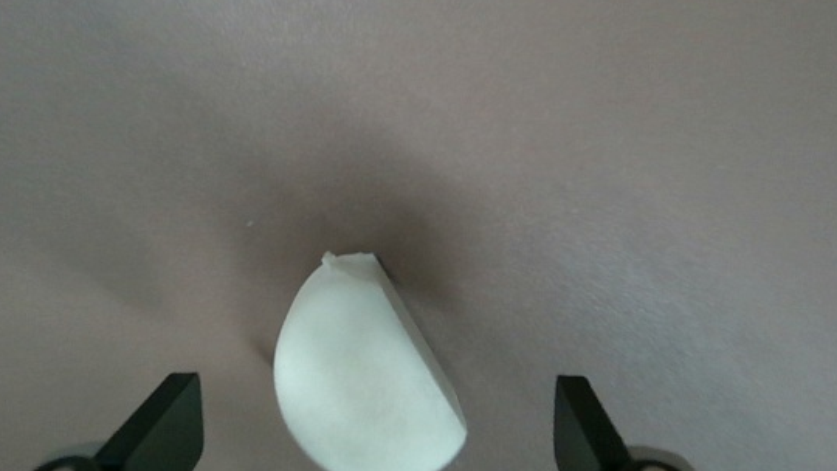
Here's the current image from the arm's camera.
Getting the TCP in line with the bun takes 3 millimetres to the left and 9 millimetres up.
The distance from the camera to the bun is 165 millimetres.
